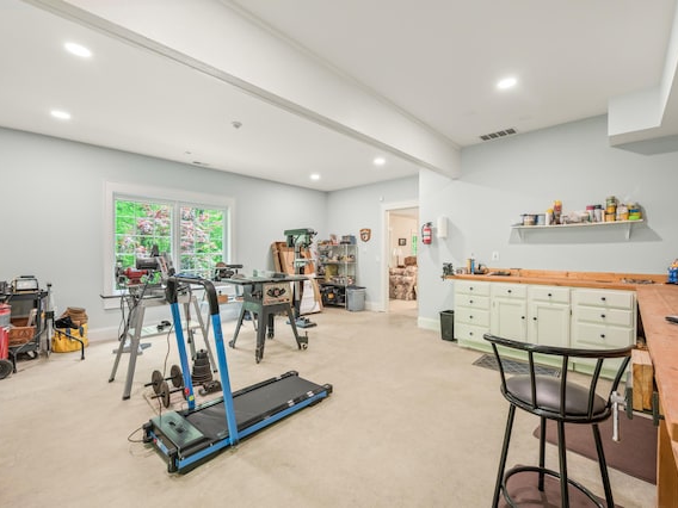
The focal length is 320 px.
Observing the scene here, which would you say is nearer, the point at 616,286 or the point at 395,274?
the point at 616,286

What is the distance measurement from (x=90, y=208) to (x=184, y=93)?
276cm

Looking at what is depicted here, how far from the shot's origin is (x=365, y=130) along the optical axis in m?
3.22

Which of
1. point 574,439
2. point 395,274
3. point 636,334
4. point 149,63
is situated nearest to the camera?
point 574,439

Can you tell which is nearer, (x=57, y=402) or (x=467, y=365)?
(x=57, y=402)

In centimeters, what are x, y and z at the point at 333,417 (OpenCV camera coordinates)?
(-4, 132, 255)

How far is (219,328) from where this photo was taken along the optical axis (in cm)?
205

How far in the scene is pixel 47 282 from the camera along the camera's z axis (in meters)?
4.38

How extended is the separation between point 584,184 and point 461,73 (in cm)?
226

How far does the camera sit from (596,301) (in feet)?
11.0

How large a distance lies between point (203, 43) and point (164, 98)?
1644 millimetres

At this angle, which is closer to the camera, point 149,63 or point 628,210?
point 149,63

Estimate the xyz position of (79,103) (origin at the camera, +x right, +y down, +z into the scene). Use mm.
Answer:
(-2776, -1614, 3398)

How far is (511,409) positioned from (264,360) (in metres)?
2.96

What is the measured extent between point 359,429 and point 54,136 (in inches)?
214

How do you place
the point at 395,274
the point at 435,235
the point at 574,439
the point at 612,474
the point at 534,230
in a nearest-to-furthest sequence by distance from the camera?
1. the point at 612,474
2. the point at 574,439
3. the point at 534,230
4. the point at 435,235
5. the point at 395,274

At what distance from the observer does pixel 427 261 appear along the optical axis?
5.45 metres

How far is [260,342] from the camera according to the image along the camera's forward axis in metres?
3.91

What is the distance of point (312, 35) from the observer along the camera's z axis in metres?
2.45

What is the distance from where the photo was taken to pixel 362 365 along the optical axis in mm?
3706

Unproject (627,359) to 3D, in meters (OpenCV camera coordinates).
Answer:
(1.28, 0.47, 1.42)

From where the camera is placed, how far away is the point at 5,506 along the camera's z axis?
1682 millimetres

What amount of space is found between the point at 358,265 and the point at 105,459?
5973 mm
